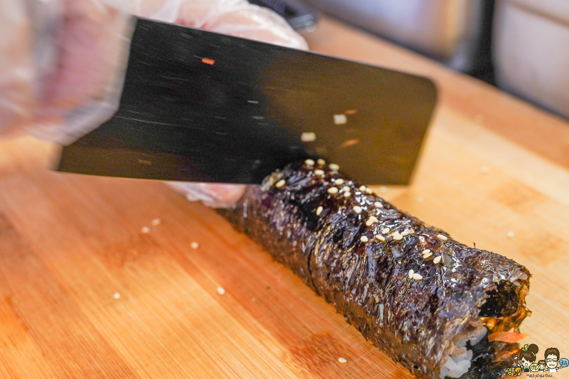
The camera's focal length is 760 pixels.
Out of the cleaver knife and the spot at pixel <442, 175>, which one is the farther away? the spot at pixel <442, 175>
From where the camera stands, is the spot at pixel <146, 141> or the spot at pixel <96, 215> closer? the spot at pixel <146, 141>
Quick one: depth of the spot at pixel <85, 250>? 43.6 cm
